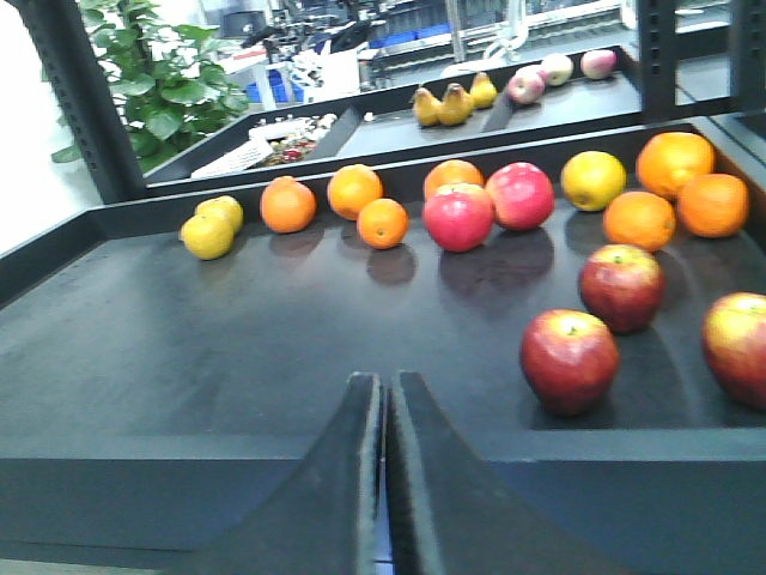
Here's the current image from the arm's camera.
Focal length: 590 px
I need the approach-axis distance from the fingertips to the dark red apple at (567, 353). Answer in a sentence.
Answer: Along the tool axis, the dark red apple at (567, 353) sits beyond the tool tip by 0.292 m.
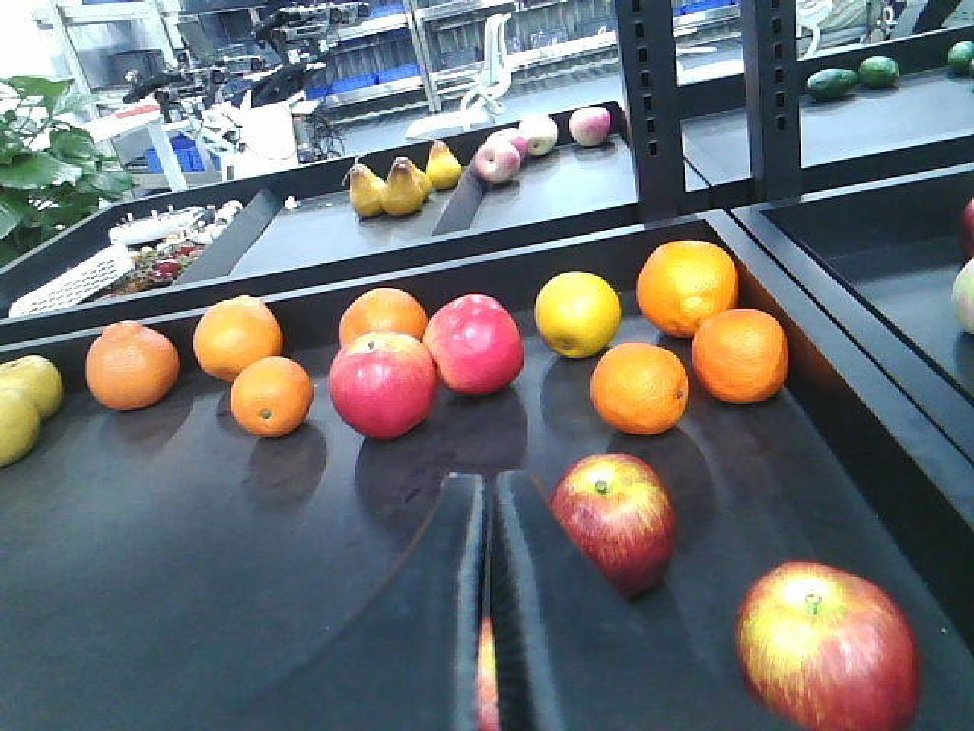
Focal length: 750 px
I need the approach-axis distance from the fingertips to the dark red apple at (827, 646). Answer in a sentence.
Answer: Along the tool axis, the dark red apple at (827, 646) sits beyond the tool tip by 0.141 m.
